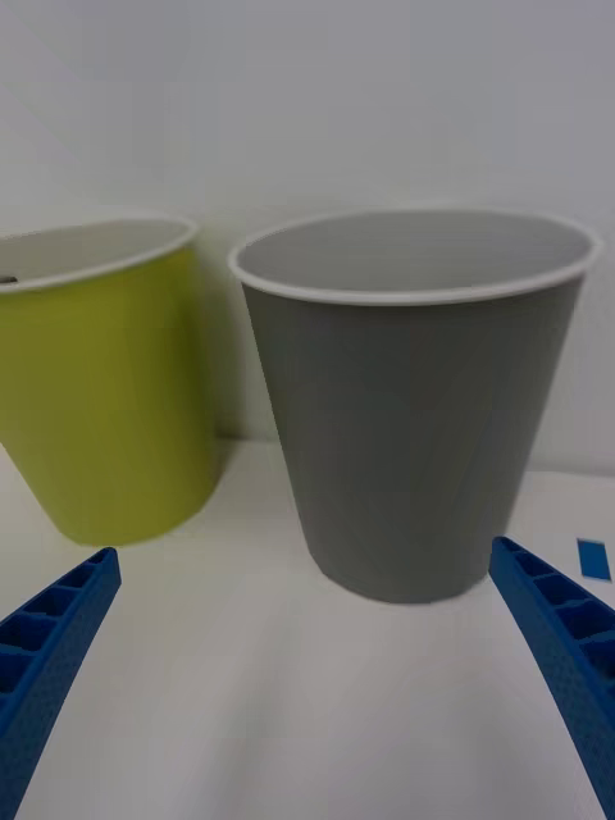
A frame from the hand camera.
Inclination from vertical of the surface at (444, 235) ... 17°
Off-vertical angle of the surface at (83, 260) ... 17°
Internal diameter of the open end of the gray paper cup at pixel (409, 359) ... 18 centimeters
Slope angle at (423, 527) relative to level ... 88°
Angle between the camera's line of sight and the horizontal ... 31°
